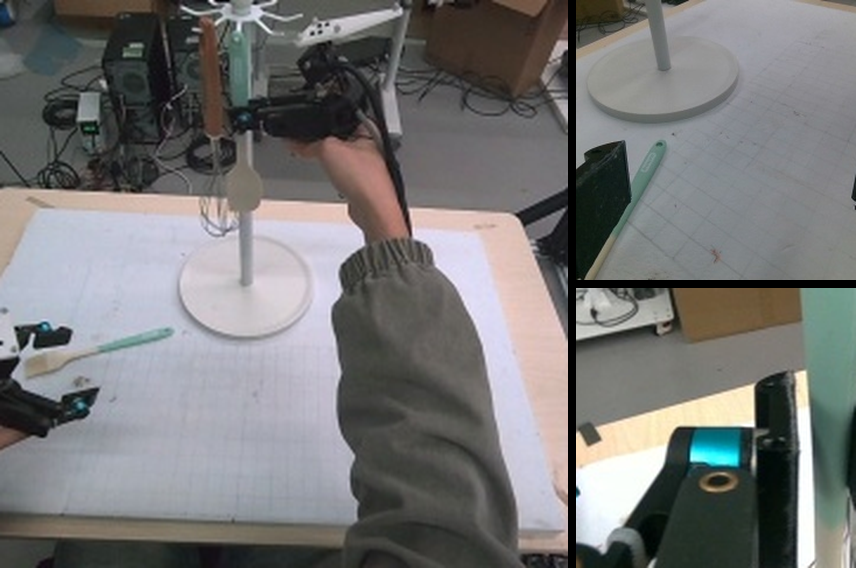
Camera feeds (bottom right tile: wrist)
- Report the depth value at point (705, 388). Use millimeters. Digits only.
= 1723
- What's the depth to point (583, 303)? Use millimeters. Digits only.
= 2257
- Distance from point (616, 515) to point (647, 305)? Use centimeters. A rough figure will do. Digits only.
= 176
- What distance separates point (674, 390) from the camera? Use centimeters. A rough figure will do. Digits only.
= 175
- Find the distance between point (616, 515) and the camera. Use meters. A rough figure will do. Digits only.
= 0.53
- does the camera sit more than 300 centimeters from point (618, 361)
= Nope.
